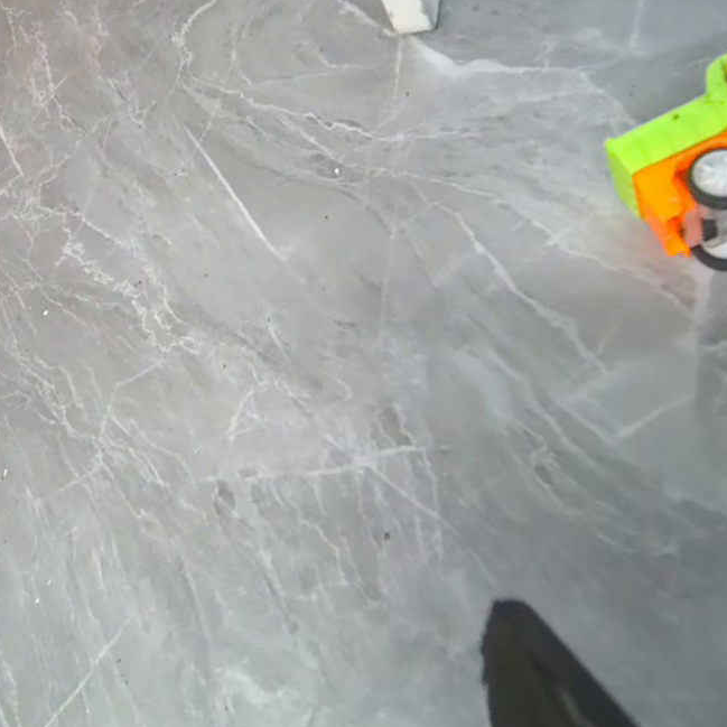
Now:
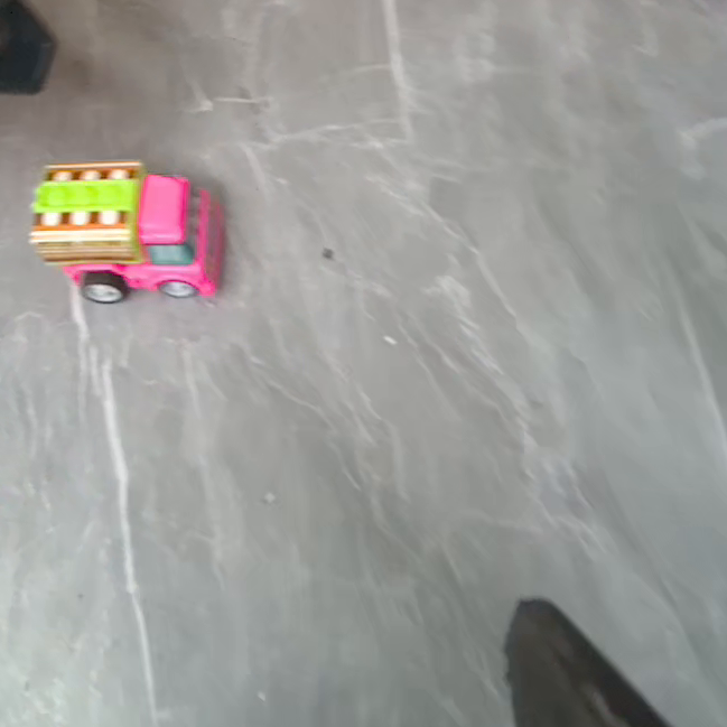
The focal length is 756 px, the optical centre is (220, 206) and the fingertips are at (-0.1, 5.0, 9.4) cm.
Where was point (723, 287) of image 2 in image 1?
[223, 120]
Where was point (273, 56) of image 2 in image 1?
out of view
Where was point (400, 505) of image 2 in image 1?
[80, 413]
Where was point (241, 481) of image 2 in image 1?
out of view
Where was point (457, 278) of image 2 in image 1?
[72, 240]
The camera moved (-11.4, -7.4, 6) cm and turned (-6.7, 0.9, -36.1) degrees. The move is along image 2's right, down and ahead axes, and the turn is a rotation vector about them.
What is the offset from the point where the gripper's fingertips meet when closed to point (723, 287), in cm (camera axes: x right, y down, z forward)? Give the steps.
In image 1: (223, 120)
Lens distortion: small
With the camera's turn undone = (223, 120) rotated by (6.7, -0.9, 36.1) degrees = (290, 50)
Shift in x = 290 − 723 = -433 px
Pixels from centre = 290 − 220 = 70 px
Depth = (focal length × move right − pixels from centre × move ahead) / shift = (756 × (-11.4) − 70 × 6) / (-433) = (-8618.4 − 420) / (-433) = -9038.4 / (-433) = 20.9 cm
Right of the camera = (x − centre x) × depth / focal length = (723 − 220) × 20.9 / 756 = 13.9 cm
Down from the camera = (y − centre y) × depth / focal length = (287 − 206) × 20.9 / 756 = 2.2 cm
From the fingertips = (right, down, depth) − fingertips = (13.9, 2.2, 20.9) − (-0.1, 5.0, 9.4) = (14.0, -2.8, 11.5) cm
Between the fingers? no
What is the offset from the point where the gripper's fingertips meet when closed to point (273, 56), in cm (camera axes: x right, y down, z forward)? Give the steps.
In image 1: out of view, so can't triangulate
Estimated depth ≈ 27.1 cm
Right of the camera ≈ 1.9 cm
Down from the camera ≈ -5.0 cm
From the fingertips = (right, down, depth) − fingertips = (1.9, -5.0, 27.1) − (-0.1, 5.0, 9.4) = (2.0, -10.0, 17.7) cm
Between the fingers? no
